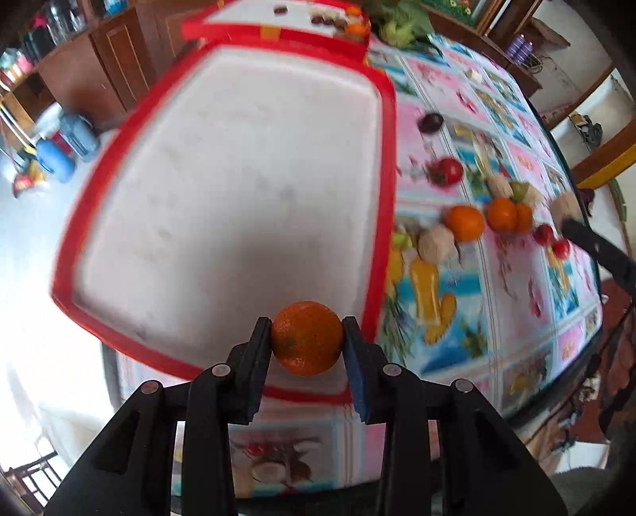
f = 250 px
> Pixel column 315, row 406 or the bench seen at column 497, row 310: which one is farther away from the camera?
The bench seen at column 497, row 310
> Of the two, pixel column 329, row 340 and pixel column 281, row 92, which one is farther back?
Pixel column 281, row 92
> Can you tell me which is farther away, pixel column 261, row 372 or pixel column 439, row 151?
Pixel column 439, row 151
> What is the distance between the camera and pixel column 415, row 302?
16.7 centimeters
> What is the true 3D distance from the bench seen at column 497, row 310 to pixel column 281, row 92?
29.2 centimeters
